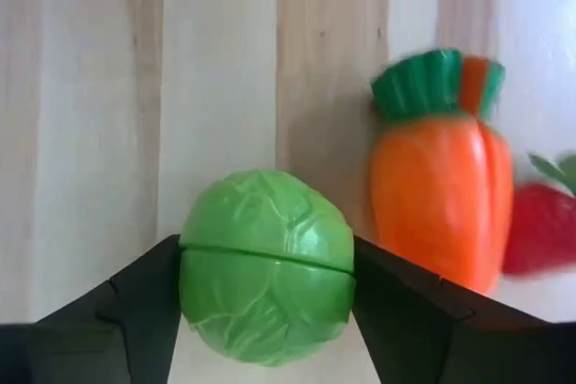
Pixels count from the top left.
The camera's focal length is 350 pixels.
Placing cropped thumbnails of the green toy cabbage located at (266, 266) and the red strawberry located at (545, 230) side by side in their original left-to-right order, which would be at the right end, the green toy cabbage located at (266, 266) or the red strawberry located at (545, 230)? the red strawberry
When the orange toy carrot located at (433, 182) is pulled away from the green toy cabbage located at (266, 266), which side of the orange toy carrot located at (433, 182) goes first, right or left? right
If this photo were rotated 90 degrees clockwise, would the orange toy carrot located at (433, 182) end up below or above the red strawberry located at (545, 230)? above
